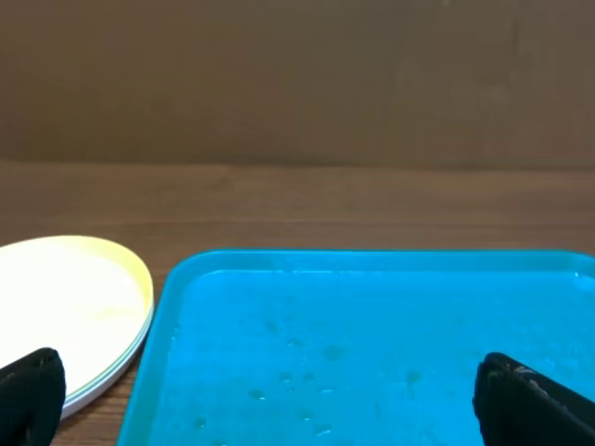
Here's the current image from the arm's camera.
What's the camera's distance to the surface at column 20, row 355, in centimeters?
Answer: The camera is 28 cm from the surface at column 20, row 355.
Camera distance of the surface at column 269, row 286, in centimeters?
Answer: Somewhere near 37 cm.
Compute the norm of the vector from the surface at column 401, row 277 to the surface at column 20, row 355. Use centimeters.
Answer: Around 31 cm, point to point.
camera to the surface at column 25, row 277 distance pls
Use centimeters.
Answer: Roughly 35 cm.
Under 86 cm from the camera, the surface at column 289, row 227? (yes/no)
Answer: yes
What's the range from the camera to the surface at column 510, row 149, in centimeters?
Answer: 62 cm.
